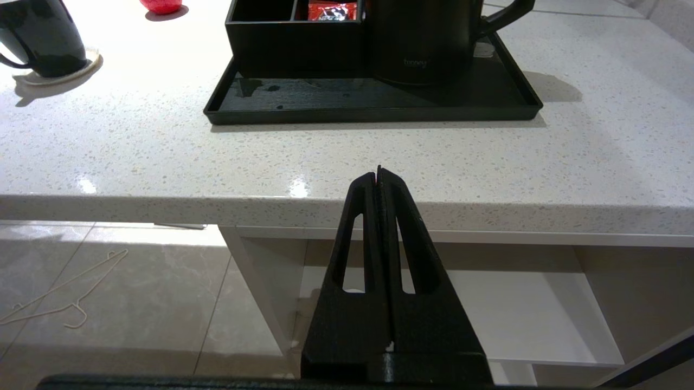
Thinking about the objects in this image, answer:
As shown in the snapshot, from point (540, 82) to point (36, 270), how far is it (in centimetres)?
176.7

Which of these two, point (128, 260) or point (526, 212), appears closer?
point (526, 212)

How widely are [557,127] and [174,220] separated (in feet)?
1.246

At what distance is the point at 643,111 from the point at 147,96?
1.821 ft

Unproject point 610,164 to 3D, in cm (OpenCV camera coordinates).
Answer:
(23.6, -2.8, 31.3)

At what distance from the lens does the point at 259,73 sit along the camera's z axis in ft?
1.439

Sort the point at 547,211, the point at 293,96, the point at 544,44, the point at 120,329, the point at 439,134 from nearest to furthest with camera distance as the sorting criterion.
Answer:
the point at 547,211
the point at 439,134
the point at 293,96
the point at 544,44
the point at 120,329

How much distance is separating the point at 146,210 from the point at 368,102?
0.243 metres

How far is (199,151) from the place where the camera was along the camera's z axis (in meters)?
0.343

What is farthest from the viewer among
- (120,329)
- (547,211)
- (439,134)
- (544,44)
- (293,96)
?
(120,329)

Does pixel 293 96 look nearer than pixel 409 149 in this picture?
No

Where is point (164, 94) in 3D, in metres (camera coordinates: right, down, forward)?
(-0.220, -0.121, 0.418)

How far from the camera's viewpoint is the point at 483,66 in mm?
421

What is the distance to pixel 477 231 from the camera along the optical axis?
0.314 meters

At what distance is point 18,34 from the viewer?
0.418 m

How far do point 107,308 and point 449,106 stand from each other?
4.524ft

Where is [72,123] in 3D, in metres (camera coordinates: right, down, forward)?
(-0.306, -0.080, 0.387)

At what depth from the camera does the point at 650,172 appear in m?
0.306

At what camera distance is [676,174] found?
0.994ft

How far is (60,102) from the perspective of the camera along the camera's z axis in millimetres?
417

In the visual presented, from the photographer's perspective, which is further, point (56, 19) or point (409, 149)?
point (56, 19)

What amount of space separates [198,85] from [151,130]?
9.0 centimetres

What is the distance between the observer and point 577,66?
437mm
